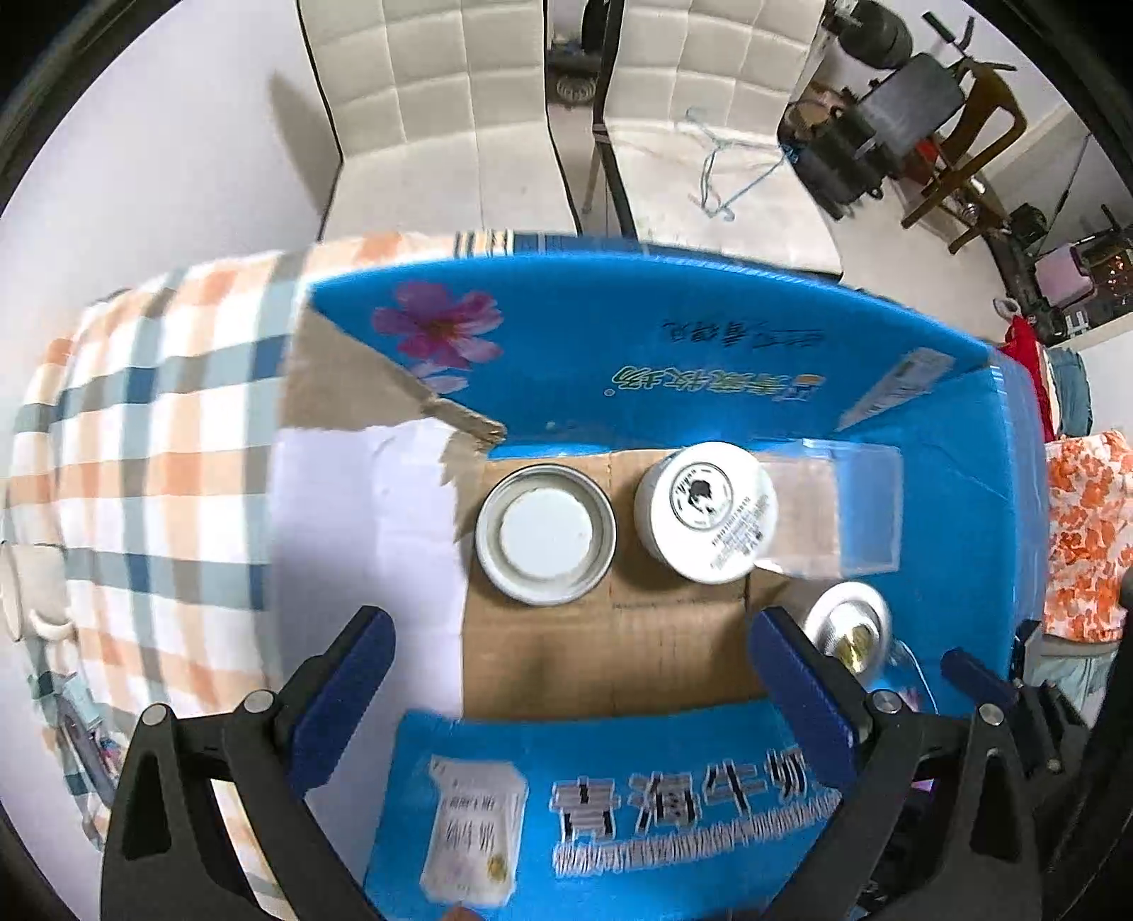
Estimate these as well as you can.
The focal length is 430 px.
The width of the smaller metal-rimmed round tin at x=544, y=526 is 6.4 centimeters.
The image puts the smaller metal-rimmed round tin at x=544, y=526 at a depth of 20.0 centimeters.
